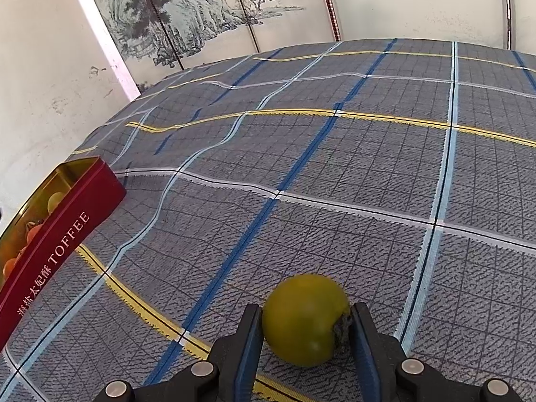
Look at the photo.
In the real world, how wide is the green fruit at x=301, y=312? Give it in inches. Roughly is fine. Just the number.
1
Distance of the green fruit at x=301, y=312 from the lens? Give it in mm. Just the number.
101
